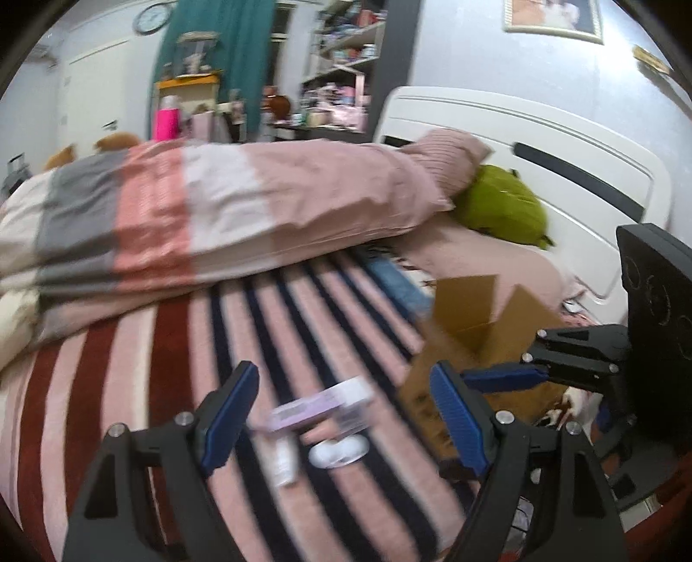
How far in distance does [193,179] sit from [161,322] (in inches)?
11.26

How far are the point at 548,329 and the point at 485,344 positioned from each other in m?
0.212

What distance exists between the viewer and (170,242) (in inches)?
15.64

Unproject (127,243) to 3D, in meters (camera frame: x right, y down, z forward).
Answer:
(-0.385, -0.087, 0.346)

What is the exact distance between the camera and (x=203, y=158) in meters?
0.482

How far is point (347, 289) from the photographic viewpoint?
1.763 feet

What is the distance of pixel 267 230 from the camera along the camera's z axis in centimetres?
47.1

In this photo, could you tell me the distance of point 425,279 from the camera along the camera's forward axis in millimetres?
605

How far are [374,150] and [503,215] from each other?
15.61 inches

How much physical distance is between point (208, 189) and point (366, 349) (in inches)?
16.37

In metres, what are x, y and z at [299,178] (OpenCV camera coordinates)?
(-0.098, -0.247, 0.533)

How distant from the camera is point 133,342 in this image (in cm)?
32.1

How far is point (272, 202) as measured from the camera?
0.488 m

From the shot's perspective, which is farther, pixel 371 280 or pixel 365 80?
pixel 365 80

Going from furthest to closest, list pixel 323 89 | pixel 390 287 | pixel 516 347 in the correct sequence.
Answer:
1. pixel 323 89
2. pixel 390 287
3. pixel 516 347

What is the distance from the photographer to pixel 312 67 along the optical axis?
184.9cm

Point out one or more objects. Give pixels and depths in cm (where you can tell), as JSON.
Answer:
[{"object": "striped blanket", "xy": [173, 368], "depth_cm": 31.0}, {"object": "white headboard", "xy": [562, 143]}, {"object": "open cardboard box", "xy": [476, 333], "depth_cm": 33.2}, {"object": "green plush", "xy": [502, 208], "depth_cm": 62.4}, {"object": "small white tube", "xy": [286, 463], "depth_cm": 23.1}, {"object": "purple-and-white box", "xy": [320, 409], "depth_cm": 27.6}]

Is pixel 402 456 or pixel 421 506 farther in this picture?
pixel 402 456
